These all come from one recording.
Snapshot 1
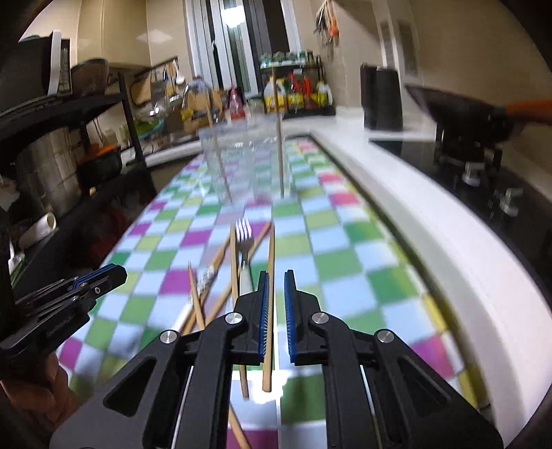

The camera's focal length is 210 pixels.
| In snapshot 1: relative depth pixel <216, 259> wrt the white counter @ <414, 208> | 6.1 cm |
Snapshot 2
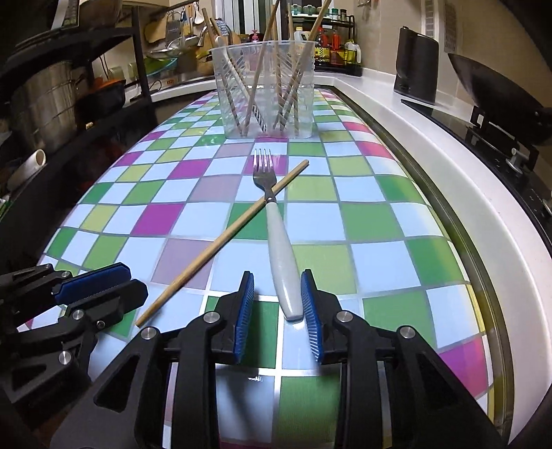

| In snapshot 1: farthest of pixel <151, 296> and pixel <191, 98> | pixel <191, 98> |
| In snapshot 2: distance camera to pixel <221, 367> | 9.8 cm |
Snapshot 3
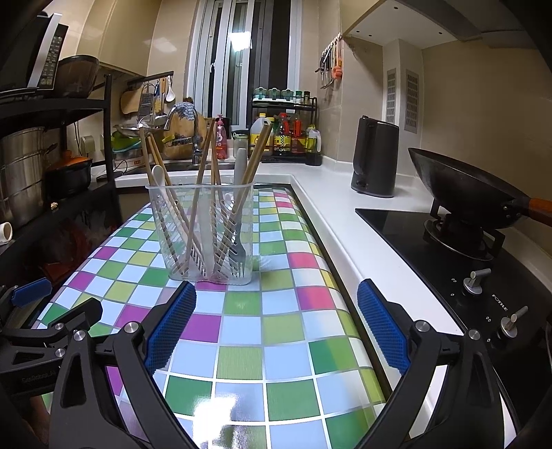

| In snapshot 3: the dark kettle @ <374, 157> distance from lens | 57.4 cm |
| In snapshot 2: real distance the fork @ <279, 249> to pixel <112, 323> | 11.7 cm |
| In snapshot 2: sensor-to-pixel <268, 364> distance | 10.1 cm |
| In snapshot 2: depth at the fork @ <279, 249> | 14.7 cm |
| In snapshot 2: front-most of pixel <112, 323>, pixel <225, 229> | pixel <112, 323> |
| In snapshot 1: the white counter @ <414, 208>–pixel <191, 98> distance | 128.0 cm |
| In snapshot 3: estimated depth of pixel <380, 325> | 7.9 cm |
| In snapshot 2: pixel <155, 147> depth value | 31.8 cm |
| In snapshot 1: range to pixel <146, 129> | 109.0 cm |
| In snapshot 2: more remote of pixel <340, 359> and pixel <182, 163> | pixel <182, 163> |
